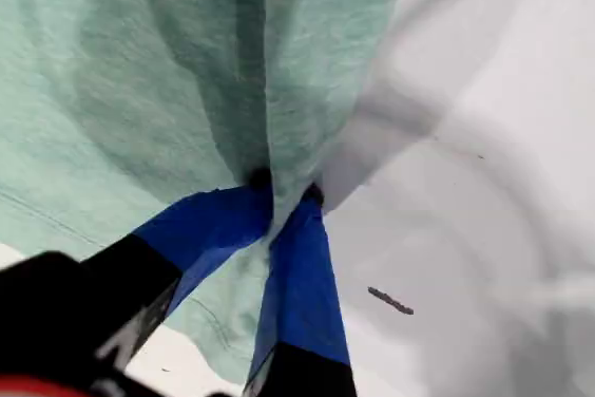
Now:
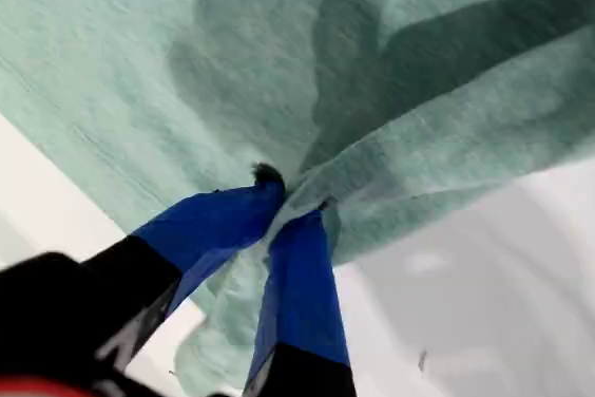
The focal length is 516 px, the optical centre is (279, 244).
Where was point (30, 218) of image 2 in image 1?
out of view
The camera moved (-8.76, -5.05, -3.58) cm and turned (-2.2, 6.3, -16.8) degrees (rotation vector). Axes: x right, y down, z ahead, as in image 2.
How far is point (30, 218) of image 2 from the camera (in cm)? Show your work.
In image 1: out of view, so can't triangulate
Estimated depth ≈ 26.9 cm
